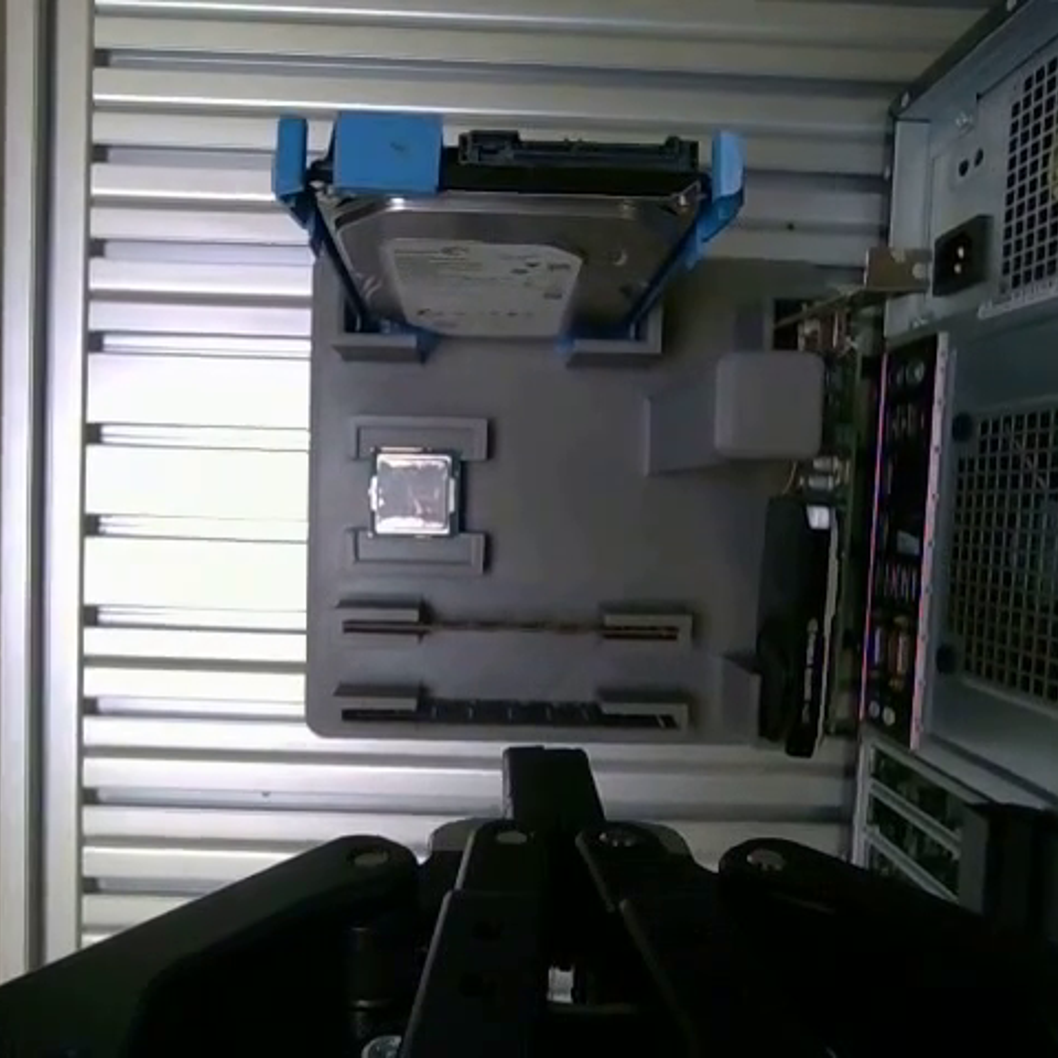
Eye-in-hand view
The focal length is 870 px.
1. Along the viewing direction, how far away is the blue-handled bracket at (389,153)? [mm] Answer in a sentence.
The blue-handled bracket at (389,153) appears at a camera distance of 212 millimeters.
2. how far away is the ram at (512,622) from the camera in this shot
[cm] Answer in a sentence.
In camera coordinates, the ram at (512,622) has a depth of 36.8 centimeters.
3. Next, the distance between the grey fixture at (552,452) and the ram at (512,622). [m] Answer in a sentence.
Taking depth into account, the grey fixture at (552,452) and the ram at (512,622) are 0.073 meters apart.
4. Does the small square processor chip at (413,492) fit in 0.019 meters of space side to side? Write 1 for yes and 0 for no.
0
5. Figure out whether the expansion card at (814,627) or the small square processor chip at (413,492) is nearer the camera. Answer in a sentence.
Of the two, the small square processor chip at (413,492) and the expansion card at (814,627), the one nearest the camera is the expansion card.
